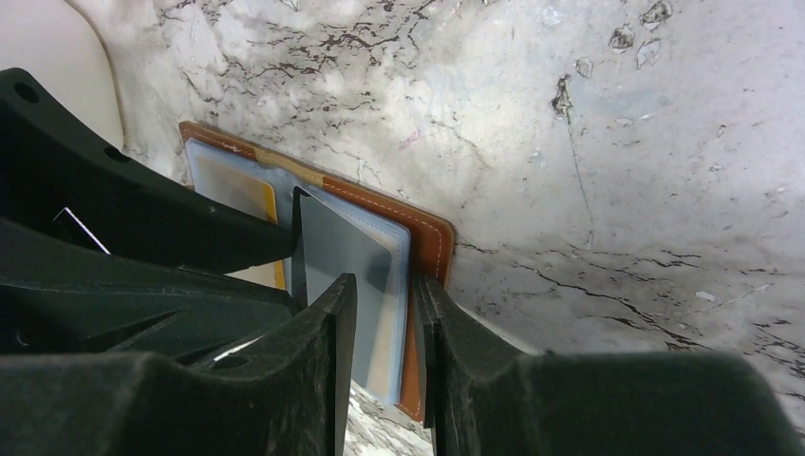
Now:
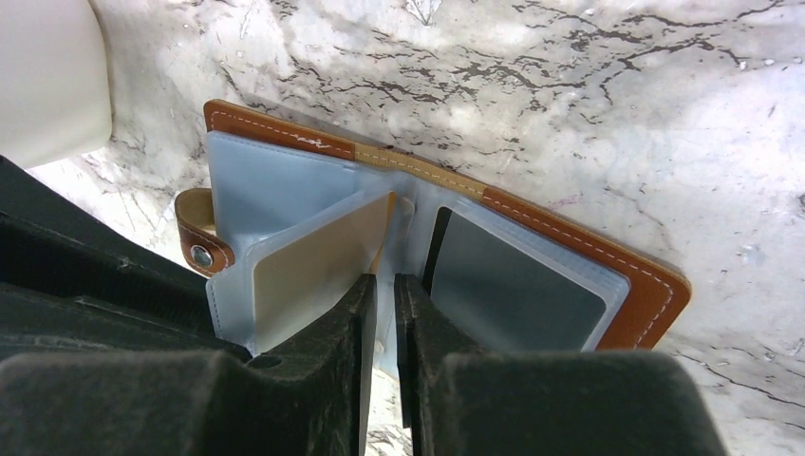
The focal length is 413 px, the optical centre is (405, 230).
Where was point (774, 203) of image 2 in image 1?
[537, 111]
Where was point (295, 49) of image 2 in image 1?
[224, 48]
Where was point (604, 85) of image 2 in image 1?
[410, 35]
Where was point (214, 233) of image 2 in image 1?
hidden
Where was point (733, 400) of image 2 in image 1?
[564, 302]
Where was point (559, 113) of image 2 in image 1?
[389, 64]
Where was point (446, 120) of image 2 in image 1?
[323, 86]
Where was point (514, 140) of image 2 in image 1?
[367, 93]
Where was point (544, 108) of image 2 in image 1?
[379, 63]
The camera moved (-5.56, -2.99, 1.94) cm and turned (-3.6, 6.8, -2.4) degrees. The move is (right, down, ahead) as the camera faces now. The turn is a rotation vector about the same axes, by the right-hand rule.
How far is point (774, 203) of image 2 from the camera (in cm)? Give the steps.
In image 1: (537, 111)
Lens distortion: small
Corrected for the turn = (537, 111) rotated by (3.6, -6.8, 2.4) degrees = (492, 91)
Parallax in x = 492 - 774 = -282 px
Pixels from centre = 492 - 405 = 87 px
Depth = (focal length * move right - pixels from centre * move ahead) / parallax = (413 * (-5.56) - 87 * 1.94) / (-282) = (-2296.28 - 168.78) / (-282) = -2465.06 / (-282) = 8.7 cm
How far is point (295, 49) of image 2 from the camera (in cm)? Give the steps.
In image 1: (224, 48)
Lens distortion: small
Corrected for the turn = (224, 48) rotated by (3.6, -6.8, 2.4) degrees = (164, -6)
Parallax in x = 164 - 295 = -131 px
Pixels from centre = 164 - 405 = -241 px
Depth = (focal length * move right - pixels from centre * move ahead) / parallax = (413 * (-5.56) - (-241) * 1.94) / (-131) = (-2296.28 - (-467.54)) / (-131) = -1828.74 / (-131) = 14.0 cm
